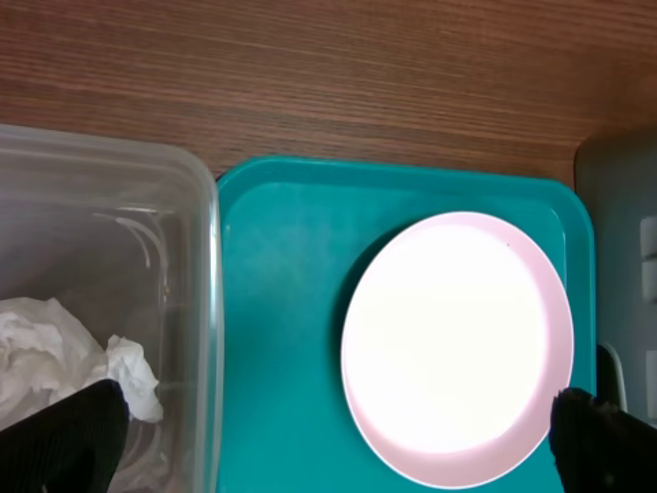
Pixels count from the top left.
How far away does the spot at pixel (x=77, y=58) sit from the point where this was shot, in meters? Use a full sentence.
In this image, the depth of the spot at pixel (x=77, y=58) is roughly 0.261 m.

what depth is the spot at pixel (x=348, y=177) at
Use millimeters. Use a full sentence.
The camera is separated from the spot at pixel (x=348, y=177) by 297 mm.

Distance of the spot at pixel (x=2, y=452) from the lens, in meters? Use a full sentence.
In camera coordinates, the spot at pixel (x=2, y=452) has a depth of 0.064 m.

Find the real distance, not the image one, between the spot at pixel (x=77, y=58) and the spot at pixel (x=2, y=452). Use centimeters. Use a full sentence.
A straight line from the spot at pixel (x=77, y=58) to the spot at pixel (x=2, y=452) would be 26.2 cm long.

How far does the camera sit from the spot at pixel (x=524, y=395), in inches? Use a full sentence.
In this image, the depth of the spot at pixel (x=524, y=395) is roughly 13.2 in.

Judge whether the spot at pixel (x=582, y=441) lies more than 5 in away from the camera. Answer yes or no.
No.

